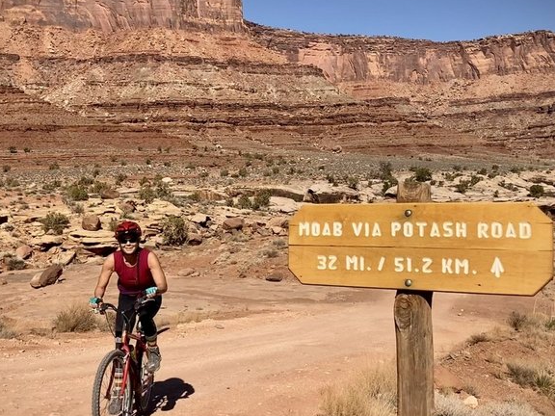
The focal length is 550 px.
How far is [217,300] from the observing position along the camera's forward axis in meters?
13.3

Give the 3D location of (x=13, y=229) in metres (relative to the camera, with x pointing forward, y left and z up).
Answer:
(19.17, 9.38, -0.77)

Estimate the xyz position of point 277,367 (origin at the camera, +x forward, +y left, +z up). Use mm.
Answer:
(7204, 9, -2083)

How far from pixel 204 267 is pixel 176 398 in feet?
38.2

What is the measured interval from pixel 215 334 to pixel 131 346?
4.33 m

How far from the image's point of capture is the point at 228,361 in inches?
294

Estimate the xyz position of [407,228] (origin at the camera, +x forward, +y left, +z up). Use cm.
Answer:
(320, -74, -12)

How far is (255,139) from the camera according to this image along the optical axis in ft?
212

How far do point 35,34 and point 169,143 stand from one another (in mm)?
37151

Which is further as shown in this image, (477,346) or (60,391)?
(477,346)

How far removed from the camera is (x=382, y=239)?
3.26 metres

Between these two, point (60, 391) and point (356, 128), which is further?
point (356, 128)

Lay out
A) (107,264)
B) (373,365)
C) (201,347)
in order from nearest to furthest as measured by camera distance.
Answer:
(107,264)
(373,365)
(201,347)

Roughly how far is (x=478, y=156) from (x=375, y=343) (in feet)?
229

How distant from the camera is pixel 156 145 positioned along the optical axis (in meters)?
55.7

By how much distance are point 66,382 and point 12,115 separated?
189ft

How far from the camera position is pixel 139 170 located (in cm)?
4346

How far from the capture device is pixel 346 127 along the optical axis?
7046 cm

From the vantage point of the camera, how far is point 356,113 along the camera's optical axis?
237 feet

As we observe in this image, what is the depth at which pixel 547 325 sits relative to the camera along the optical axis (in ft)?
35.2

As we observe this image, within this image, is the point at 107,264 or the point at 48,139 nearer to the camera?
the point at 107,264

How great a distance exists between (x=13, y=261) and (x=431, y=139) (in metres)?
65.6

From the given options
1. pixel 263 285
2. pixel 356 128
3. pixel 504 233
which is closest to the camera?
pixel 504 233
